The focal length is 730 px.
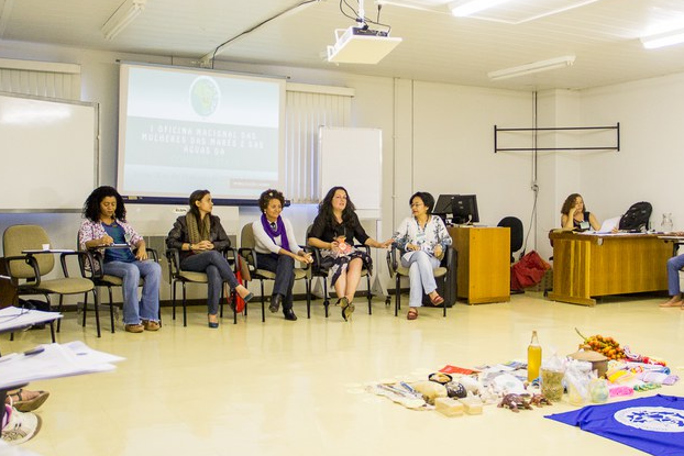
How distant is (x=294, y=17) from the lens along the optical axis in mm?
5952

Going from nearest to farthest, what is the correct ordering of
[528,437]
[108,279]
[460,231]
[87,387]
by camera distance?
[528,437], [87,387], [108,279], [460,231]

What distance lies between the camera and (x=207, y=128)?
24.1 feet

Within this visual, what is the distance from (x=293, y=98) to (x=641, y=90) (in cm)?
421

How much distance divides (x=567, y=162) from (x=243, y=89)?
175 inches

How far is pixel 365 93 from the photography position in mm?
8414

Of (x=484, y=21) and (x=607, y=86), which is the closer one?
(x=484, y=21)

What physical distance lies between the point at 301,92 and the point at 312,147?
61 centimetres

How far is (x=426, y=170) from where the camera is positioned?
8801 mm

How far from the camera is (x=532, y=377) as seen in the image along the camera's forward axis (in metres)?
4.10

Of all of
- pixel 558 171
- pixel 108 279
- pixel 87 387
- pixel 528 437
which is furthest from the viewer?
pixel 558 171

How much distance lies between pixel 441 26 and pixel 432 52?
0.98 metres

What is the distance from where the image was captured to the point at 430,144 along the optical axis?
881 centimetres

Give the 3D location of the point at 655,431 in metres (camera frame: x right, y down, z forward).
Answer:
(1.42, 0.92, 3.28)

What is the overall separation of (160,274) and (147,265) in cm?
12

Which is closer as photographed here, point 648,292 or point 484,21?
point 484,21

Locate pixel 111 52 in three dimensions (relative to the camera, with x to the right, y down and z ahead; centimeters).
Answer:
(-228, -174, 722)

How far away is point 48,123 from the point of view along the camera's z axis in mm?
6435

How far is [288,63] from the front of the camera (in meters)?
7.85

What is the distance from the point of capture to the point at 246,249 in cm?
669

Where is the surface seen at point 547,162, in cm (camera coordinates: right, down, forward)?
(268, -86, 942)

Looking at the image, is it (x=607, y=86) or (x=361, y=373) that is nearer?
(x=361, y=373)

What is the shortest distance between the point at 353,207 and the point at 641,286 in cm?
339
